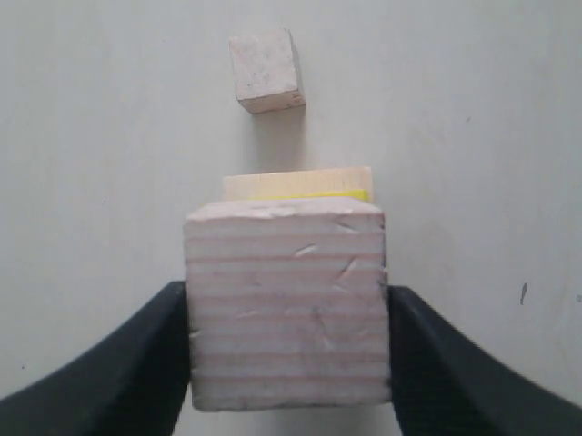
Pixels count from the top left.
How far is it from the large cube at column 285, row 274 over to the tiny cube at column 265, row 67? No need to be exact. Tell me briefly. Roughly 20 cm in a straight line.
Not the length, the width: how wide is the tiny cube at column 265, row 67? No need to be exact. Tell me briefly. The tiny cube at column 265, row 67: about 4 cm.
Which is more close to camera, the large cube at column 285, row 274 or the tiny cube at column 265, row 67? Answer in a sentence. The large cube is closest.
